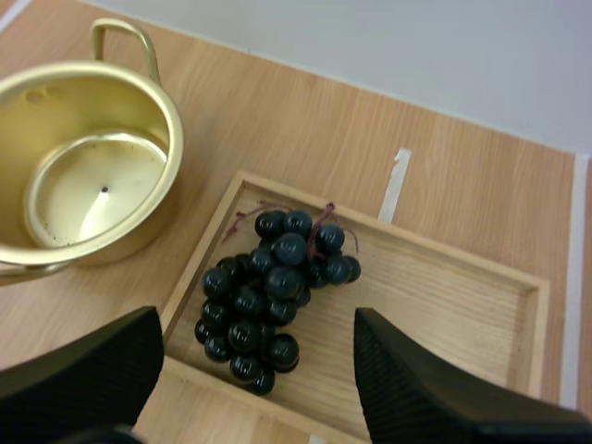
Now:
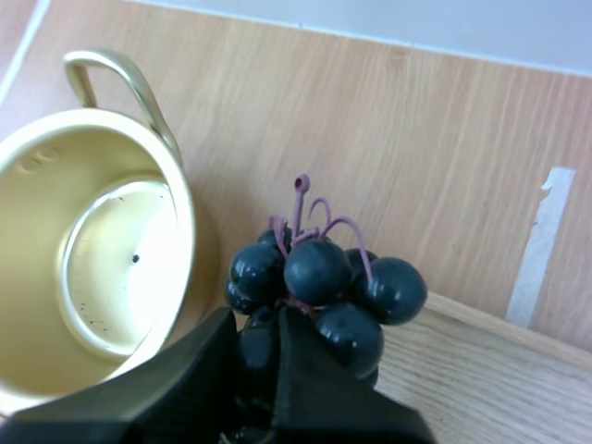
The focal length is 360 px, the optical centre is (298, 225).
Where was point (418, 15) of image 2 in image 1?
[327, 54]
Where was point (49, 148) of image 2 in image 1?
[55, 86]
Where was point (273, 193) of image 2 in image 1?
[224, 151]
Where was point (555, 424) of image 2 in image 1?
[401, 282]
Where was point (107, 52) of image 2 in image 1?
[131, 23]
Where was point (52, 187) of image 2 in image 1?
[42, 119]
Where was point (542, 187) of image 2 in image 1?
[394, 158]
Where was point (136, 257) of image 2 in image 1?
[105, 188]
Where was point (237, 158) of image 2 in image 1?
[197, 126]
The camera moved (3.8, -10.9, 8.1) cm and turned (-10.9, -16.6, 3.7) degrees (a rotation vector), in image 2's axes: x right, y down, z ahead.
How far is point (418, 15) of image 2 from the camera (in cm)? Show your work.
In image 1: (327, 54)
Lens distortion: small
With the camera's turn undone = (327, 54) rotated by (10.9, 16.6, -3.7) degrees = (433, -62)
Disparity in y = -62 - 15 = -77 px
Pixels from centre = -62 - 225 = -287 px
Depth = (focal length * move down - pixels from centre * move ahead) / disparity = (360 * (-10.9) - (-287) * 8.1) / (-77) = (-3924 - (-2324.7)) / (-77) = -1599.3 / (-77) = 20.8 cm
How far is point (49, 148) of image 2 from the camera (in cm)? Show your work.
In image 1: (55, 86)
Lens distortion: small
With the camera's turn undone = (55, 86) rotated by (10.9, 16.6, -3.7) degrees = (162, 40)
Disparity in x = 162 - 49 = 113 px
Pixels from centre = 162 - 298 = -136 px
Depth = (focal length * move right - pixels from centre * move ahead) / disparity = (360 * 3.8 - (-136) * 8.1) / 113 = (1368 - (-1101.6)) / 113 = 2469.6 / 113 = 21.9 cm
